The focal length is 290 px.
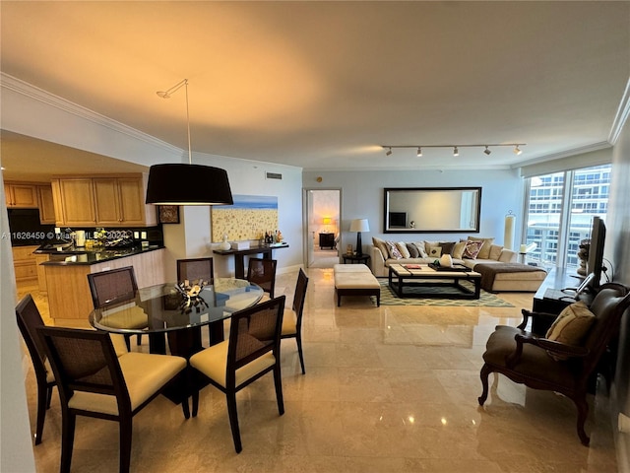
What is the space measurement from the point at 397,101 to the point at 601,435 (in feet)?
9.62

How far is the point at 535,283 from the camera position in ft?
16.3

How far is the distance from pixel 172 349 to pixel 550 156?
22.3 feet

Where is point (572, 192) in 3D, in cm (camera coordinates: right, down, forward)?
(460, -78, 511)

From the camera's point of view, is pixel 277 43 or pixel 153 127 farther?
pixel 153 127

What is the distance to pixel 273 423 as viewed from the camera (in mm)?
2018

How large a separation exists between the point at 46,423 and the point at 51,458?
0.41 meters

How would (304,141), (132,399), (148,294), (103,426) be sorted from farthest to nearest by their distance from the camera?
(304,141) → (148,294) → (103,426) → (132,399)

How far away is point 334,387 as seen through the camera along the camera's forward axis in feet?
7.86

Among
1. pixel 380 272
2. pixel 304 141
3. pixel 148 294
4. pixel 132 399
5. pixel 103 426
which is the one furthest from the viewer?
pixel 380 272

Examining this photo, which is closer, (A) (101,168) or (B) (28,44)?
(B) (28,44)

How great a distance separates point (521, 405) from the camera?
219 cm

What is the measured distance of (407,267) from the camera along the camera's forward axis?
206 inches

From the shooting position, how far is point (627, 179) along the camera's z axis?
104 inches

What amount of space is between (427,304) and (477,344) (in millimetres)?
1324

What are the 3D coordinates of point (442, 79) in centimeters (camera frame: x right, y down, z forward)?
(99, -122, 223)

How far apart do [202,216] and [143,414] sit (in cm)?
354

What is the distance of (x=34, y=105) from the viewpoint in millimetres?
2383

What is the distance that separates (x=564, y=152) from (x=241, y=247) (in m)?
6.14

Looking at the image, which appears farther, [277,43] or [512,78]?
[512,78]

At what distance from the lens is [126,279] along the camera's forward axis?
2879 millimetres

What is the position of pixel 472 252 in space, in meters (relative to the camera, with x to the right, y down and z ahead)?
(3.41, 0.35, 6.17)

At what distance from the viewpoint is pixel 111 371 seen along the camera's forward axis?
1.54 metres
